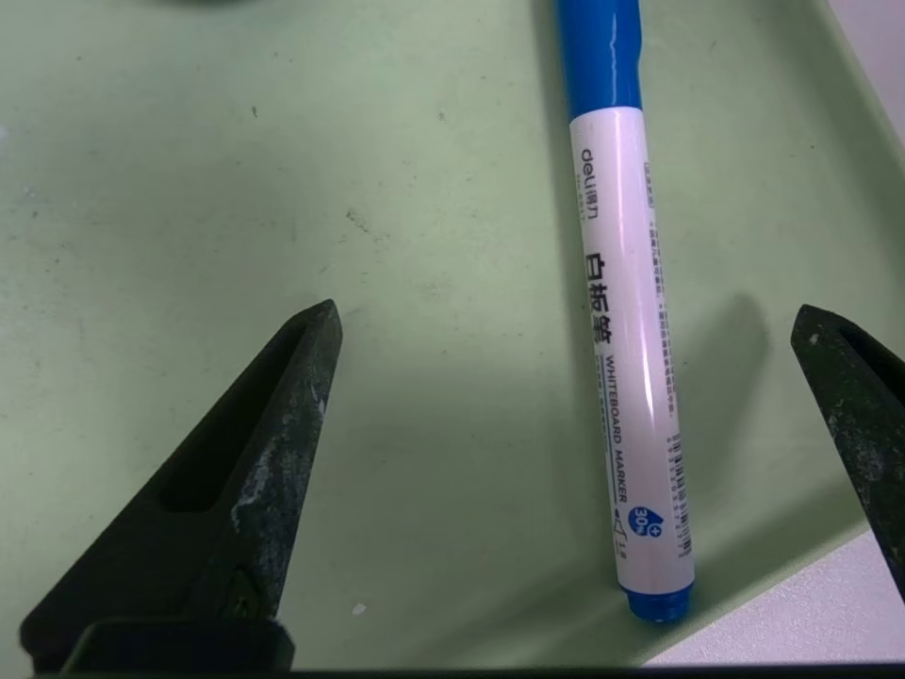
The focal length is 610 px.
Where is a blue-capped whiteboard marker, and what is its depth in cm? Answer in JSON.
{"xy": [633, 310], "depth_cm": 12.2}
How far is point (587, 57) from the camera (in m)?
0.121
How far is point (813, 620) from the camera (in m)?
0.143
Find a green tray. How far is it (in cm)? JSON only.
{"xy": [156, 237], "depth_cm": 13.3}
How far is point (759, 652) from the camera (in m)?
0.143
